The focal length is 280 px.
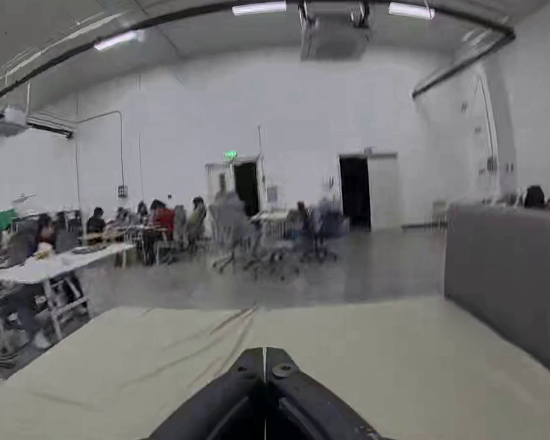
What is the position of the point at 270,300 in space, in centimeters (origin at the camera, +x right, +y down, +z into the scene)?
(-5.2, 88.9, 296.8)

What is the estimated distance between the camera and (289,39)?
254.66 inches

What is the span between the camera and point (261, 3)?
292.8cm

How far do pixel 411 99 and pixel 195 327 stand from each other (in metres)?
7.933

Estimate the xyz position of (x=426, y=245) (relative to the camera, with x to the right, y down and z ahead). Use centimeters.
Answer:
(302.0, 49.1, 496.2)

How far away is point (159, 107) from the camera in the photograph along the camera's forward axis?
23.228 ft

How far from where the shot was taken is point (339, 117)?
22.603 feet

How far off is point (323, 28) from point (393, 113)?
14.551 ft

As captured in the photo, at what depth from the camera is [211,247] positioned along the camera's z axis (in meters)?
6.245

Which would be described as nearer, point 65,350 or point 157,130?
point 65,350

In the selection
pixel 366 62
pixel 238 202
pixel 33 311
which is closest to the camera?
pixel 33 311

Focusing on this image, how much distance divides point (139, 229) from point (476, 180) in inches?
340.70

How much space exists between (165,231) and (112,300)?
191.3 centimetres

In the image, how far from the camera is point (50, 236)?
2.175 m

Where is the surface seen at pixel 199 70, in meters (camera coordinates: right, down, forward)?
(-2.112, -4.276, 6.912)

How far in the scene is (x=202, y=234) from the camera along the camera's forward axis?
609.6cm

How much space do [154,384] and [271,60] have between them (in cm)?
780.5

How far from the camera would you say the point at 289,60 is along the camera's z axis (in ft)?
22.214

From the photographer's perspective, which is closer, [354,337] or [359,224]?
[354,337]

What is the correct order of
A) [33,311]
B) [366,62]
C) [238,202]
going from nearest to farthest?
[33,311] < [238,202] < [366,62]

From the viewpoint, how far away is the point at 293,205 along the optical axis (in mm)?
7203

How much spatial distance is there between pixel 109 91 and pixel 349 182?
7.779 metres

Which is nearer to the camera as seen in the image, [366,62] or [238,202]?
[238,202]
